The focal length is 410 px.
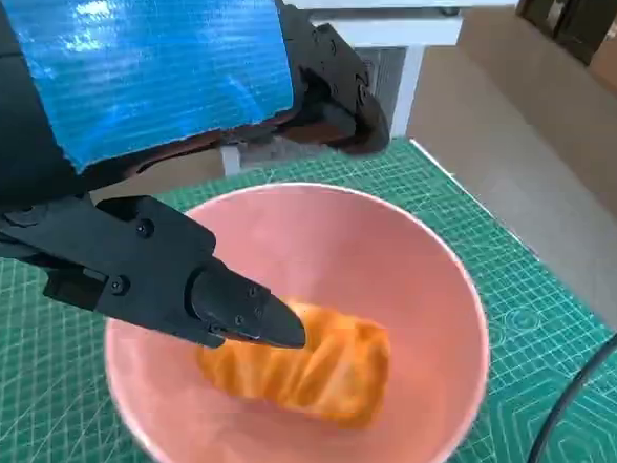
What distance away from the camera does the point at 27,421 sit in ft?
0.853

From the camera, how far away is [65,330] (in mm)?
308

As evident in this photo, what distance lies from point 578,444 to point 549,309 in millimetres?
109

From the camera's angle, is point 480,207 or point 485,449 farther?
point 480,207

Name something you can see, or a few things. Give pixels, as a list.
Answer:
- bread (302,363)

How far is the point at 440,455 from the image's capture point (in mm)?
172

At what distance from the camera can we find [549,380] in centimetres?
29.5

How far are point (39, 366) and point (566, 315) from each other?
40.5cm

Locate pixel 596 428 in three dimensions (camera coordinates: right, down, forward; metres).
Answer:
(0.190, 0.130, 0.271)

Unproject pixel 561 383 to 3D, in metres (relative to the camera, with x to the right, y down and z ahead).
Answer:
(0.181, 0.109, 0.294)

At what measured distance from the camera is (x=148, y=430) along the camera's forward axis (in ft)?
0.557

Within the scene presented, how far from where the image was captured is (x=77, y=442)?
253 mm

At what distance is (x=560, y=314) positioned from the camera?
1.106 ft

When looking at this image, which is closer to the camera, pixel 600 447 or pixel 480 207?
pixel 600 447

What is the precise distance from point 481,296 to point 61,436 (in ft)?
1.057

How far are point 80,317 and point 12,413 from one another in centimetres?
7.5

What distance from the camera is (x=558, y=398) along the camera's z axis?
0.936 ft
